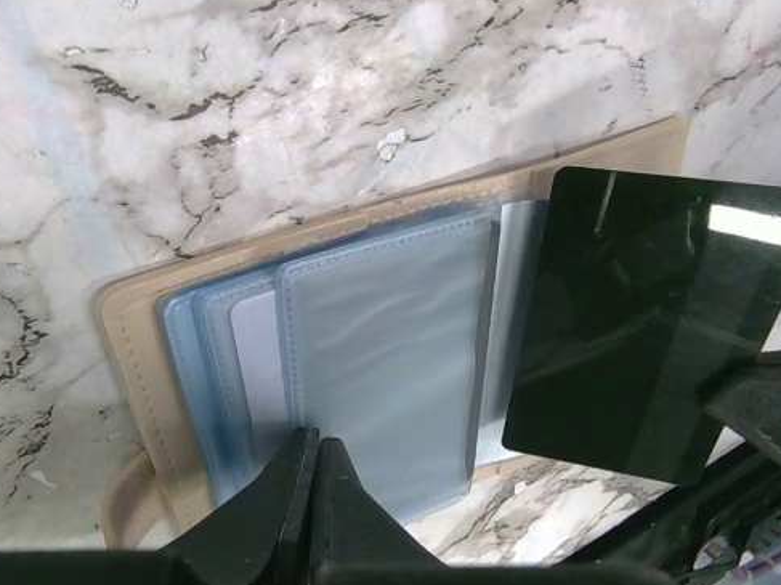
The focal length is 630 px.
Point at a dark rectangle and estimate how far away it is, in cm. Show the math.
Position in the image: (664, 276)
Edge pixels: (530, 293), (763, 340)
Span in pixels = √((763 - 530)² + (340 - 293)²) = 238 px
Real span ≈ 5.5 cm
Depth = focal length · real span / span in pixels = 630 · 5.5 / 238 = 14.6 cm
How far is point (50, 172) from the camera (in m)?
0.104
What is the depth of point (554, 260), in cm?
15.3
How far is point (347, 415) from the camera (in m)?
0.158
